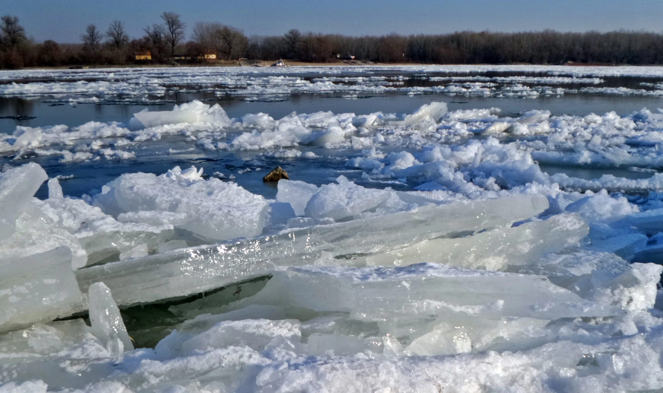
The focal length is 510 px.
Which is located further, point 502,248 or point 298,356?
point 502,248

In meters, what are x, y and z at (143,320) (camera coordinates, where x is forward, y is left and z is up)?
(2.13, 0.79, -0.52)

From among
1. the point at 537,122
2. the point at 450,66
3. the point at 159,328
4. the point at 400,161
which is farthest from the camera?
the point at 450,66

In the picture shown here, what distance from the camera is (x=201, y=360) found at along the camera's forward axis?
160cm

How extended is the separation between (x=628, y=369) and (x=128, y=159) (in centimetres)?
607

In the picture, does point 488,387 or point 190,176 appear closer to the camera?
point 488,387

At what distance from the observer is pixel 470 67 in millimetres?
41406

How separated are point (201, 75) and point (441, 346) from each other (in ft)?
96.0

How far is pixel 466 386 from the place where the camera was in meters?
1.54

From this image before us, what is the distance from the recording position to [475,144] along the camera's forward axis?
6258 mm

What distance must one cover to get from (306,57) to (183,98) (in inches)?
1691

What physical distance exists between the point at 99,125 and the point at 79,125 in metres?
0.77

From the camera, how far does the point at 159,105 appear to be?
1326cm

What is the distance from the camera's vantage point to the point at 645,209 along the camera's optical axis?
4.14 m

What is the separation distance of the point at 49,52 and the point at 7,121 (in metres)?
39.1

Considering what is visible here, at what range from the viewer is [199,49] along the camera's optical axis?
174 ft

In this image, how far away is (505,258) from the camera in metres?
2.59

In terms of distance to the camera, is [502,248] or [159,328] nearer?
[159,328]

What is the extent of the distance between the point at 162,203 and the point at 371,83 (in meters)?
20.3

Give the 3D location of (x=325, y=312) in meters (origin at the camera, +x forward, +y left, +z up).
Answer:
(1.98, 0.02, -0.45)

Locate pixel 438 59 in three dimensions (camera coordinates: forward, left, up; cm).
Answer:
(5372, -1128, 1445)

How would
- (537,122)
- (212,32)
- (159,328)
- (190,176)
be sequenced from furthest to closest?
(212,32), (537,122), (190,176), (159,328)

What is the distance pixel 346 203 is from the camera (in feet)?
9.53
